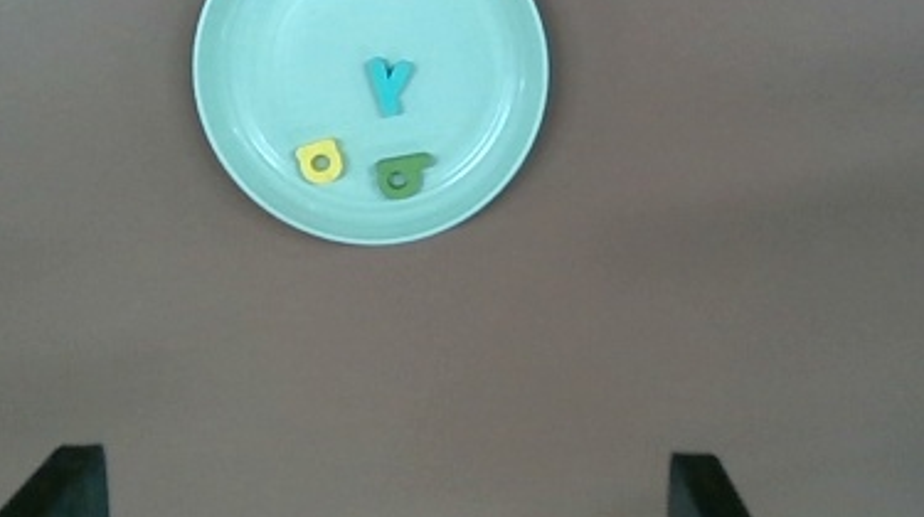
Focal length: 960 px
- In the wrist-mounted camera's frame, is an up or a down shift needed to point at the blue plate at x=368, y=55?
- I'd say up.
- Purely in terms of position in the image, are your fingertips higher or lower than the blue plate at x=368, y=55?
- The fingertips are lower in the image.
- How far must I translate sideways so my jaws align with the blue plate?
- For the blue plate: 3.8cm left.
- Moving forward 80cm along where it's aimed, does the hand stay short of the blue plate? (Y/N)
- N
